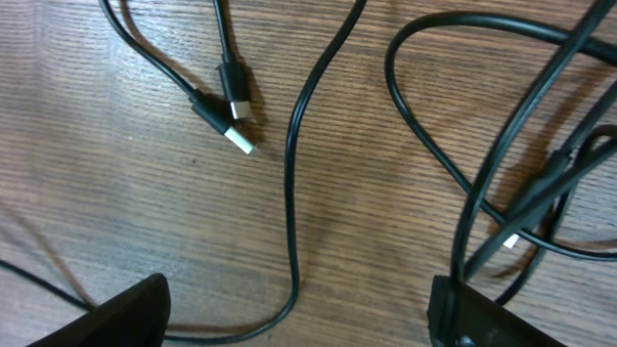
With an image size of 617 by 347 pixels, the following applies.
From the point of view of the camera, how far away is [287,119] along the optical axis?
13.9cm

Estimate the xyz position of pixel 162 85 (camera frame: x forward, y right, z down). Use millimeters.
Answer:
(143, -64, -38)

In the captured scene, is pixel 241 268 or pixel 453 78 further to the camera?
pixel 241 268

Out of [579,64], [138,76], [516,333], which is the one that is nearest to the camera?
[516,333]

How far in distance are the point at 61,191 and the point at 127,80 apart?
0.212ft

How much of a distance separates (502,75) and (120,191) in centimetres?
17.1

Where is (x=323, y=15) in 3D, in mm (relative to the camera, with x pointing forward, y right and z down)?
(131, 6, -62)

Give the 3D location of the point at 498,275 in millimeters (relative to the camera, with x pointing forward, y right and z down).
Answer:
(138, 79, 43)

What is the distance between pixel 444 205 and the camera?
13.6 centimetres

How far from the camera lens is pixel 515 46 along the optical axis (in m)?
0.124

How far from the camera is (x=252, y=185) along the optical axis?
14.5 cm

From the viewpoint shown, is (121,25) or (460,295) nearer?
(460,295)

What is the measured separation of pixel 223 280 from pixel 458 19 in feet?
0.482

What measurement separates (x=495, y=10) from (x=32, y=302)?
0.253 metres

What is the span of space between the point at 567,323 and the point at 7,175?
263 millimetres

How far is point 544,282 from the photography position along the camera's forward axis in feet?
0.447

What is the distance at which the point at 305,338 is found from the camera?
0.153 meters

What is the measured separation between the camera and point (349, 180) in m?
0.140

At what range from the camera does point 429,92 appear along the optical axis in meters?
0.130

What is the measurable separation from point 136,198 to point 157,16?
81mm

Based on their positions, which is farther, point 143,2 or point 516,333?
point 143,2

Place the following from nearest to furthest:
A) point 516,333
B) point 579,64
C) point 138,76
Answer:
point 516,333 → point 579,64 → point 138,76

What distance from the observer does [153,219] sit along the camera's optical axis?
154mm
